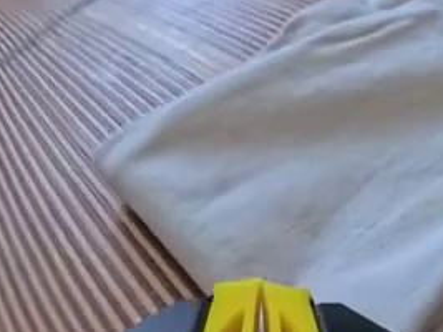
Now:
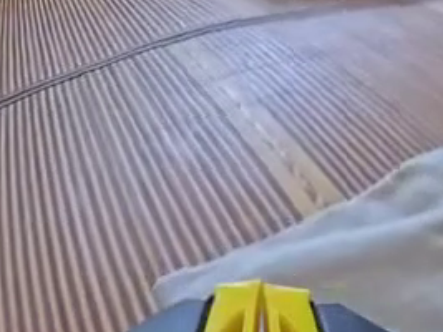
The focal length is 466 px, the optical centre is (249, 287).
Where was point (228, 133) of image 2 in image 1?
[143, 53]
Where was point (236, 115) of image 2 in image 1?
[149, 39]
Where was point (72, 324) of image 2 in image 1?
[38, 225]
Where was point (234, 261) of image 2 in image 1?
[151, 114]
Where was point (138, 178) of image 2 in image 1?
[74, 108]
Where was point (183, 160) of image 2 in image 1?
[108, 83]
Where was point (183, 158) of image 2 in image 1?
[108, 82]
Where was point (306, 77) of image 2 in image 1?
out of view
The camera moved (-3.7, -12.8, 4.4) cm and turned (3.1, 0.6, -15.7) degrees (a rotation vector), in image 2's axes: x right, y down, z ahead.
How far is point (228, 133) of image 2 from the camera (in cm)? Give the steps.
Match in image 1: (143, 53)
Lens distortion: too large to triangulate
Estimated depth ≈ 55.4 cm
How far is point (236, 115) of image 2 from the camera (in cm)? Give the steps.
Match in image 1: (149, 39)
Lens distortion: too large to triangulate
Estimated depth ≈ 57.9 cm
